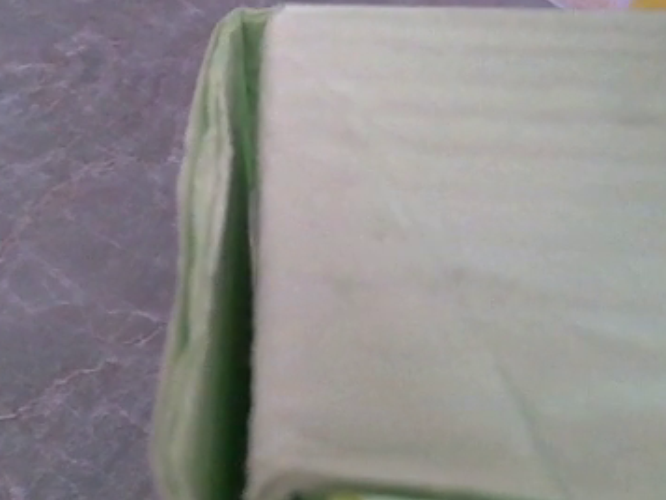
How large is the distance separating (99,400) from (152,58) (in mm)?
181

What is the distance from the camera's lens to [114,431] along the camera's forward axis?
20.1 cm

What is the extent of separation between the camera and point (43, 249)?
23.6 centimetres

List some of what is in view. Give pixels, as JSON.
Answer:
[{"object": "paper box", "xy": [551, 243]}]

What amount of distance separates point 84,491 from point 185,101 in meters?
0.182

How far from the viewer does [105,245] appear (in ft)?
0.807

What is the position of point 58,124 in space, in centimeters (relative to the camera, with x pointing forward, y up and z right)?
(27.9, 4.9, -10.7)

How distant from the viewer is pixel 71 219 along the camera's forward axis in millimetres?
248

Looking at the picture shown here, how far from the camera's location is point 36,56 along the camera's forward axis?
303mm

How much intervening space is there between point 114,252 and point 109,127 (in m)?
0.067

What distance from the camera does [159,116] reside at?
0.303 m

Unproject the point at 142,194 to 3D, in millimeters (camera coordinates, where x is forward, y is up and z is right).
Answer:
(269, 20, -71)

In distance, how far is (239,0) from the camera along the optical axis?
39.4 centimetres

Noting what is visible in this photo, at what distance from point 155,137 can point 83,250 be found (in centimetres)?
7.1

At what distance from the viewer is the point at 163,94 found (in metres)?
0.315
